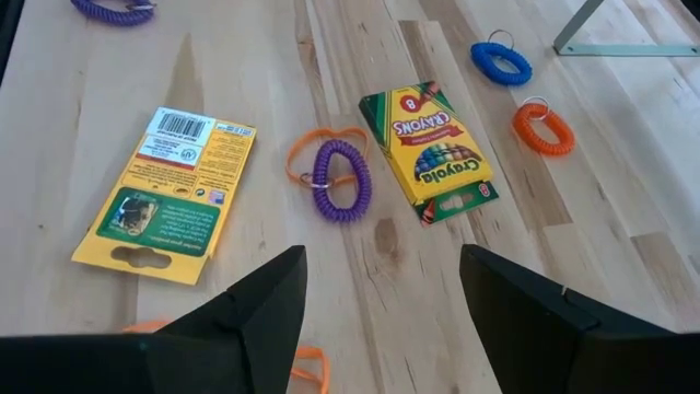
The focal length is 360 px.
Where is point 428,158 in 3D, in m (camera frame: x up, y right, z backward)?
(0.027, 0.053, -0.267)

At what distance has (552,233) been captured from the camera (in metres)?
0.27

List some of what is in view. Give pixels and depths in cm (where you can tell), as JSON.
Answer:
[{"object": "thin orange band", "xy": [312, 142]}, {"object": "orange coil", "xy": [544, 129], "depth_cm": 31.4}, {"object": "blue coil", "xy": [502, 62], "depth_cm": 34.5}, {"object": "crayon box", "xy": [165, 194], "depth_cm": 22.0}]

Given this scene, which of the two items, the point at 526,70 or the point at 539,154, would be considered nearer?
the point at 539,154

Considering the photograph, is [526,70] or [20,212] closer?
[20,212]

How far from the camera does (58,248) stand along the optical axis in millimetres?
205

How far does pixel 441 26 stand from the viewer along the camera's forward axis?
35.5 centimetres

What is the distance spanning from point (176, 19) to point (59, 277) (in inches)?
8.74

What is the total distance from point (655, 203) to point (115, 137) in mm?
429

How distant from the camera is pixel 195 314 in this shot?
0.208 feet

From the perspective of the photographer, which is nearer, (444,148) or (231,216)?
(231,216)

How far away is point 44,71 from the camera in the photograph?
0.26 metres

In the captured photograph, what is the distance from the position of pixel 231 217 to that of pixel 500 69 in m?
0.27

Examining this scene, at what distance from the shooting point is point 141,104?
0.26 m

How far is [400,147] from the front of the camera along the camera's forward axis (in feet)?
0.88

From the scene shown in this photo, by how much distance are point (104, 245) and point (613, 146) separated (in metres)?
0.40

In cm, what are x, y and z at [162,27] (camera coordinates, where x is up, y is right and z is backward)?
(13.9, -16.4, -29.3)

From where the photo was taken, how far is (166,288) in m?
0.21
